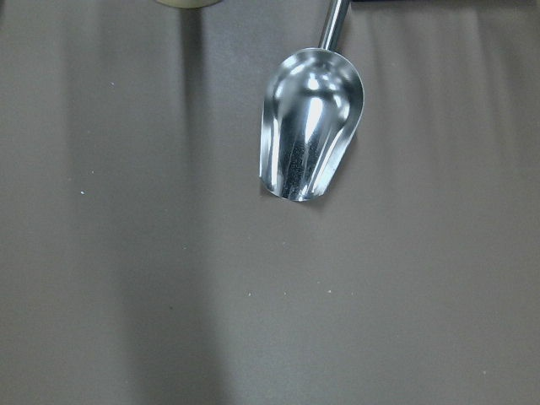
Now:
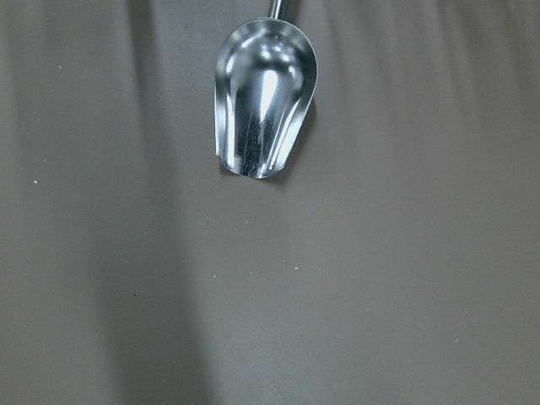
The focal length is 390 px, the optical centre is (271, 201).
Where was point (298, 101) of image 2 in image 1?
[342, 128]
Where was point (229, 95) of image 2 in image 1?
[276, 119]
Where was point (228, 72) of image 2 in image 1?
[276, 96]
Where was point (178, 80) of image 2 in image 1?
[225, 101]
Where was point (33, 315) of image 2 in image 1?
[72, 322]
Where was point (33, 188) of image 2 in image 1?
[79, 198]
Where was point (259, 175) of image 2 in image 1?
[299, 198]
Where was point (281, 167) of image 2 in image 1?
[322, 192]
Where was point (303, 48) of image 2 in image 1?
[350, 78]
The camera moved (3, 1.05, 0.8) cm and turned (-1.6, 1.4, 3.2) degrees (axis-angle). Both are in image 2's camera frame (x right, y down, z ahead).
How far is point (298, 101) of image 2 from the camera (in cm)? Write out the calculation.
In image 1: (342, 128)
Lens distortion: small
With the camera's turn undone = (342, 128) rotated by (1.6, -1.4, -3.2) degrees = (328, 113)
Parallax in x = 328 - 298 = 30 px
Pixels from centre = 328 - 271 = 57 px
Depth = (focal length × move right - pixels from centre × move ahead) / parallax = (390 × 3 - 57 × 0.8) / 30 = (1170 - 45.6) / 30 = 1124.4 / 30 = 37.5 cm
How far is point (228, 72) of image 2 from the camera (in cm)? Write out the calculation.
In image 1: (276, 96)
Lens distortion: small
With the camera's turn undone = (276, 96) rotated by (1.6, -1.4, -3.2) degrees = (260, 84)
Parallax in x = 260 - 228 = 32 px
Pixels from centre = 260 - 271 = -11 px
Depth = (focal length × move right - pixels from centre × move ahead) / parallax = (390 × 3 - (-11) × 0.8) / 32 = (1170 - (-8.8)) / 32 = 1178.8 / 32 = 36.8 cm
